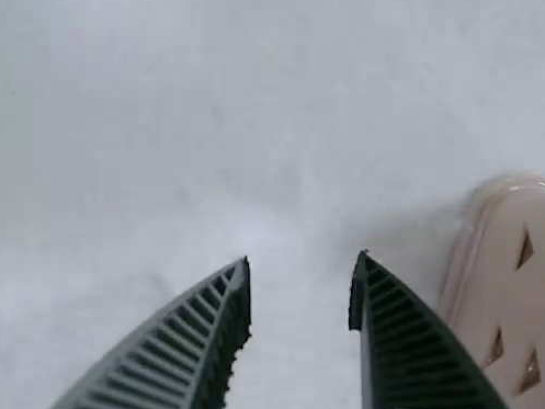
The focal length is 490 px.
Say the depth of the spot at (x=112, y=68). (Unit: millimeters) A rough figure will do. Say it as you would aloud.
one hundred forty-four millimetres
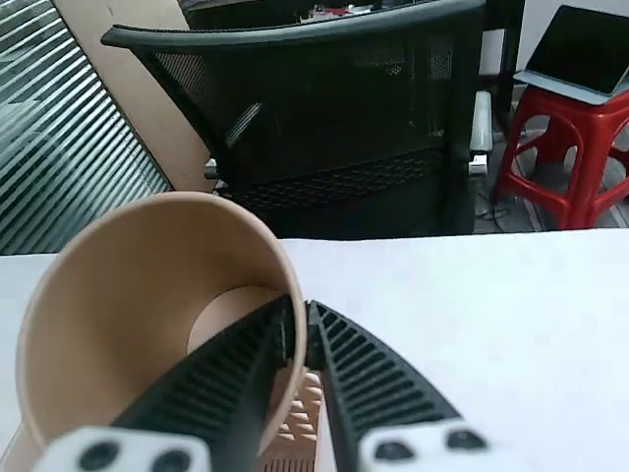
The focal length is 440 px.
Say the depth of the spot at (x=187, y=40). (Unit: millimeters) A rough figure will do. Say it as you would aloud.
five hundred sixty millimetres
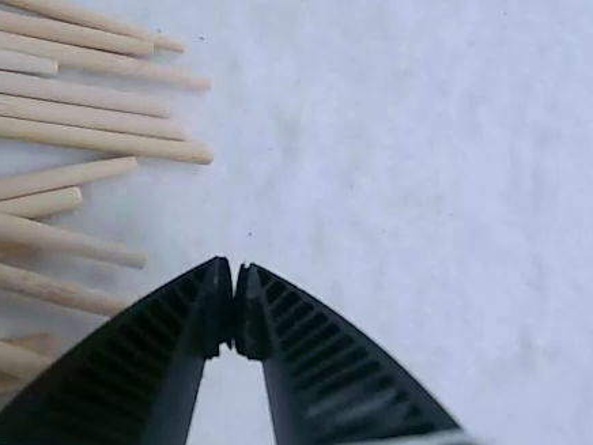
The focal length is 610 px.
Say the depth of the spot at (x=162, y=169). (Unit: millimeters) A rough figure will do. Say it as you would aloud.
one hundred sixty-one millimetres
